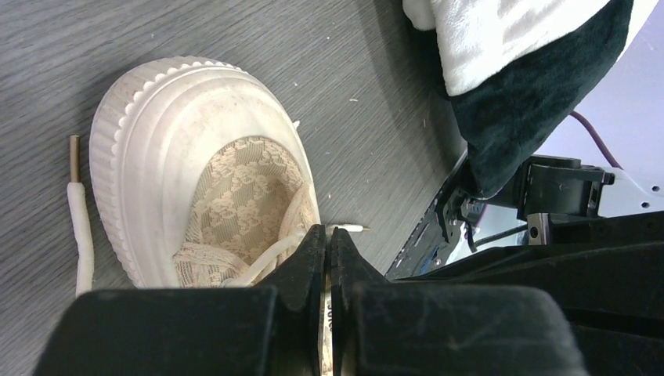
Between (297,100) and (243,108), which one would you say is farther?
(297,100)

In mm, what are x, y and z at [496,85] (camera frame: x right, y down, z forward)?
(134, -85, 275)

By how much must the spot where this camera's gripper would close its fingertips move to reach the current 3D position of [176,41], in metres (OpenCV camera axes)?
(-0.071, -0.087, 0.008)

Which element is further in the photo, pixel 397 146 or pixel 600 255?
pixel 397 146

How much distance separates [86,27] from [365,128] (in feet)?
0.636

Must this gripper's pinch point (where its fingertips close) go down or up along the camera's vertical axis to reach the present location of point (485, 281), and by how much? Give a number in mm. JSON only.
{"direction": "down", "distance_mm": 19}

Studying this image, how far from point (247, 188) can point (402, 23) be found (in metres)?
0.224

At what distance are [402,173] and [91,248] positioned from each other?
0.266 m

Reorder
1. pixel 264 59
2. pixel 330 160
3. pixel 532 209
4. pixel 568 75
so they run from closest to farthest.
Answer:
pixel 264 59
pixel 330 160
pixel 568 75
pixel 532 209

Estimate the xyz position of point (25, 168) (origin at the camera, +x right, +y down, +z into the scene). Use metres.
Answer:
(-0.114, -0.008, 0.124)

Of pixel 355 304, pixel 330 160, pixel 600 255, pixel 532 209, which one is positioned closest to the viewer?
pixel 355 304

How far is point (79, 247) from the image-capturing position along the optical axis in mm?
141

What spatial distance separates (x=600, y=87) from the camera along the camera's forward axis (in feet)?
1.918

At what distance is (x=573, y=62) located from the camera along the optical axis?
0.271 meters

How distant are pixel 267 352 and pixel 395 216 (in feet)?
1.040

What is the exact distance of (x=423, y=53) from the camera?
304mm

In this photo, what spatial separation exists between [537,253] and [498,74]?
17.5 cm

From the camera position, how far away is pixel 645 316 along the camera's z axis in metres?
0.097

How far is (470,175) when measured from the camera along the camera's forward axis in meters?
0.446

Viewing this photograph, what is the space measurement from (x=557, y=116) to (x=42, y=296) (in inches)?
15.21

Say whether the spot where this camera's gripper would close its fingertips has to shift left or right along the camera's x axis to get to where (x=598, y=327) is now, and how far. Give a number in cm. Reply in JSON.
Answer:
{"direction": "right", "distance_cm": 8.8}

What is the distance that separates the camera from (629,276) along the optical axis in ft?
0.334

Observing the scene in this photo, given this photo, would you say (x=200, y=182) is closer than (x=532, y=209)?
Yes

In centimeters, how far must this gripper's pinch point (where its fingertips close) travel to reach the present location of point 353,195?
13.6

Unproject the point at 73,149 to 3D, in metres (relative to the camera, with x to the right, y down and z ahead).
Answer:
(-0.103, -0.016, 0.134)

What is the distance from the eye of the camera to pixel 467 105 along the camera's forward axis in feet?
0.916

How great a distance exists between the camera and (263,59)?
195 millimetres
